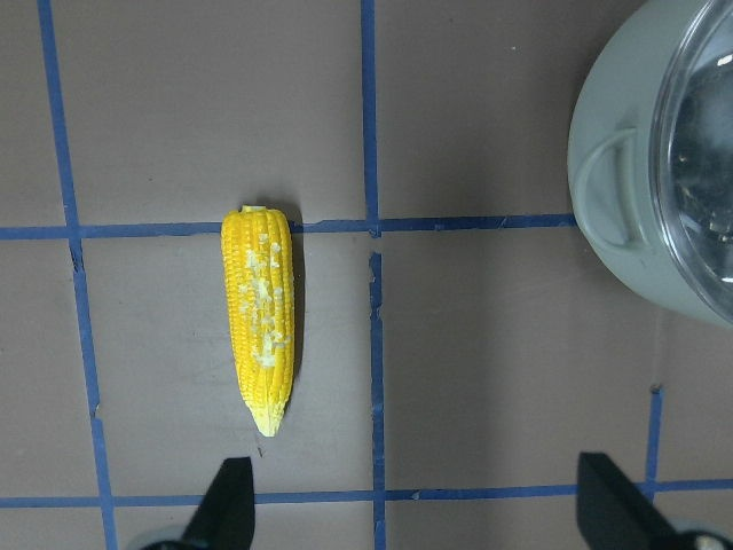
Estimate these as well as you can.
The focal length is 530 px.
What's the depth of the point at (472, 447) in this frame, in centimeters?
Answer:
around 46.3 centimeters
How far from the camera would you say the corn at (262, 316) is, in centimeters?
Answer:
around 39.3 centimeters
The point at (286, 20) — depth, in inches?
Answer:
around 15.6 inches
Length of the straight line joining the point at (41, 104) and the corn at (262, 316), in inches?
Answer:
around 9.3 inches
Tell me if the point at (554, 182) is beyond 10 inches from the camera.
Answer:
yes
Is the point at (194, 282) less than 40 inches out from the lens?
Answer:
yes
